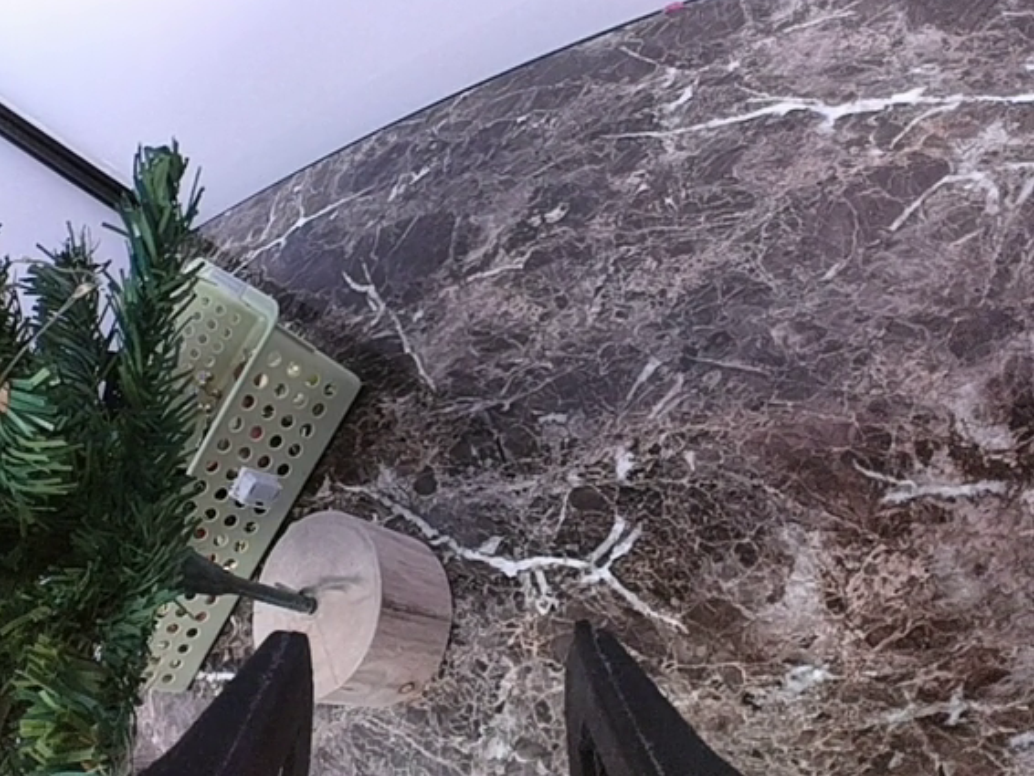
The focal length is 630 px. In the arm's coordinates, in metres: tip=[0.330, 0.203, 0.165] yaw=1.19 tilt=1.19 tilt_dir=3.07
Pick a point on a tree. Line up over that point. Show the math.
Tree: at (33, 431)
Going straight down, the gripper lands at: (702, 683)
Offset right in the image ≈ -0.079 m
Offset up in the image ≈ 0.045 m
Image right, in the arm's axes = (cos(yaw), sin(yaw)) = (cos(1.19), sin(1.19)) = (0.372, 0.928)
Image up, in the arm's axes = (-sin(yaw), cos(yaw)) = (-0.928, 0.372)
Move = offset right * image right + offset up * image up = -0.079 * (0.372, 0.928) + 0.045 * (-0.928, 0.372) = (-0.071, -0.057) m
Target = tip + move = (0.330, 0.203) + (-0.071, -0.057) = (0.259, 0.146) m
Distance to move = sqrt((-0.071)^2 + (-0.057)^2) = 0.091 m
Lined up already (within 0.02 m)? 0.091 >= 0.02, so no
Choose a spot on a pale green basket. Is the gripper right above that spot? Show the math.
Pale green basket: at (276, 400)
Going straight down, the gripper lands at: (702, 683)
Offset right in the image ≈ -0.202 m
Offset up in the image ≈ 0.176 m
Image right, in the arm's axes = (cos(yaw), sin(yaw)) = (cos(1.19), sin(1.19)) = (0.372, 0.928)
Image up, in the arm's axes = (-sin(yaw), cos(yaw)) = (-0.928, 0.372)
Move = offset right * image right + offset up * image up = -0.202 * (0.372, 0.928) + 0.176 * (-0.928, 0.372) = (-0.238, -0.122) m
Target = tip + move = (0.330, 0.203) + (-0.238, -0.122) = (0.092, 0.081) m
Distance to move = sqrt((-0.238)^2 + (-0.122)^2) = 0.267 m
Lined up (within 0.02 m)? 0.267 >= 0.02, so no
